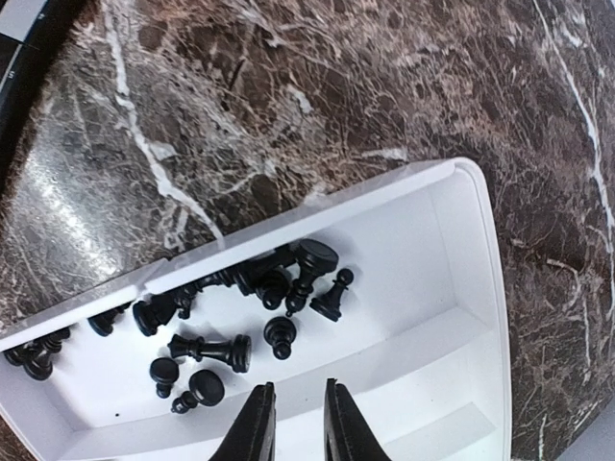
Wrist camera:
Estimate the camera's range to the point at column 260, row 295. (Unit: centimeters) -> 14.1 cm.
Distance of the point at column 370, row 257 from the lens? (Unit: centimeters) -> 15.5 cm.
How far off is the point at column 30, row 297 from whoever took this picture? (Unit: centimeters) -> 14.5 cm.
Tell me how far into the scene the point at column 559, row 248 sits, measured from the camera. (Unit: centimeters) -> 17.2 cm.
